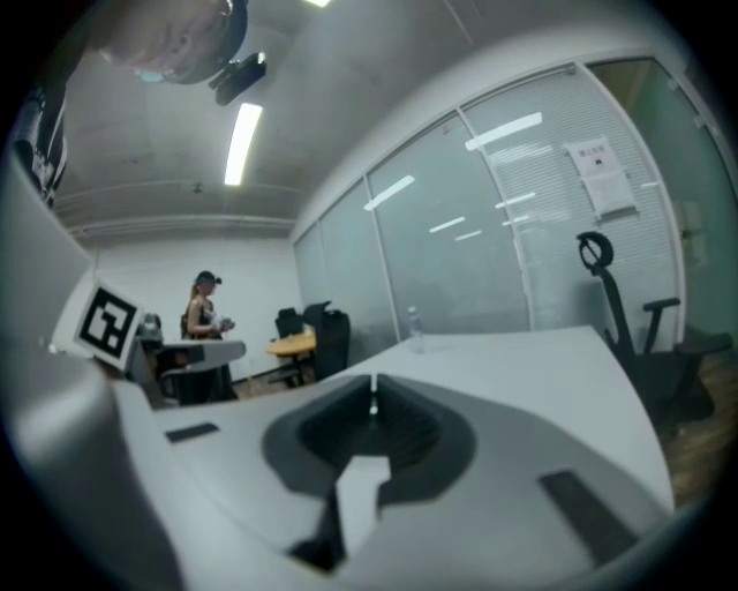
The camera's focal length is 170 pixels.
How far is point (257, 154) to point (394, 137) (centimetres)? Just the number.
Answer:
208.8
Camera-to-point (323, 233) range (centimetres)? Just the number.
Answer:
237.8
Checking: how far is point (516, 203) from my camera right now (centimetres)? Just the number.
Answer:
82.3
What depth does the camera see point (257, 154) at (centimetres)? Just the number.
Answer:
187.8
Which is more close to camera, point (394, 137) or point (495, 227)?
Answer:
point (495, 227)
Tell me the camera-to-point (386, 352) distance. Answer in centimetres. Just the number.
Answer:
92.8
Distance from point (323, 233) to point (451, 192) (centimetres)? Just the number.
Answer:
182.9
